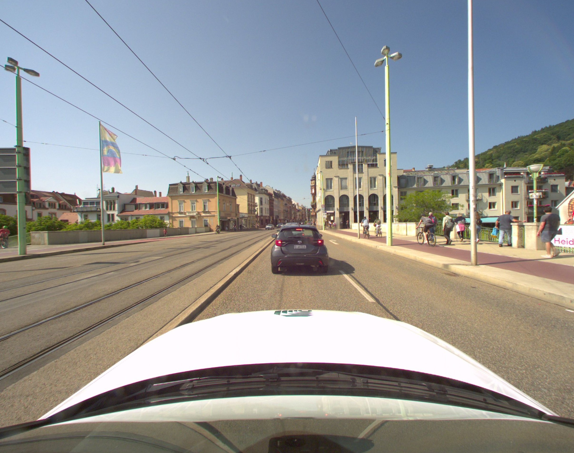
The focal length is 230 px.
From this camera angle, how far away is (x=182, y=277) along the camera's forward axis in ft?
21.6

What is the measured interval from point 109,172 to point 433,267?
76.8ft

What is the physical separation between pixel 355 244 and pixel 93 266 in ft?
45.3

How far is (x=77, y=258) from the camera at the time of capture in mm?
12090

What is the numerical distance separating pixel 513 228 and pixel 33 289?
1700cm

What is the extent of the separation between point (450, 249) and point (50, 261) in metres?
19.0

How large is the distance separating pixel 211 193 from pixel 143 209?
1706 centimetres

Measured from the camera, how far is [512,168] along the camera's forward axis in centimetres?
4480

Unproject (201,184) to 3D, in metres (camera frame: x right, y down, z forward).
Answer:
(-18.25, -9.00, 49.43)

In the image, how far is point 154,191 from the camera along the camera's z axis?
255 feet

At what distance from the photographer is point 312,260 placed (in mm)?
6751

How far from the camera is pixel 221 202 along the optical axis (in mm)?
50344

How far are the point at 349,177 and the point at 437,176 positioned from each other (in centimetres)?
1734

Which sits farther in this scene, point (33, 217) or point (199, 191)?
point (33, 217)

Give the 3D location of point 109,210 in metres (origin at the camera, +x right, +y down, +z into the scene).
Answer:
(-39.84, -3.45, 52.09)

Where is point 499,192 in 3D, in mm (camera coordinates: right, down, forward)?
(39348, -6151, 42205)

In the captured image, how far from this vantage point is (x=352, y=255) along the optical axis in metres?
10.8

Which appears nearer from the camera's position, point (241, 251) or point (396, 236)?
point (241, 251)

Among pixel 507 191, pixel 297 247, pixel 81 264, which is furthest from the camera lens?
pixel 507 191

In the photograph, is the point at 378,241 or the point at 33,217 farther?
the point at 33,217

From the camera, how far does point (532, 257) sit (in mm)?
7626

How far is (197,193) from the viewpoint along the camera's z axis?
48.7 m

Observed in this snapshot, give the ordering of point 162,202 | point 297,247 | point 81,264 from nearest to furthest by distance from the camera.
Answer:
point 297,247 → point 81,264 → point 162,202
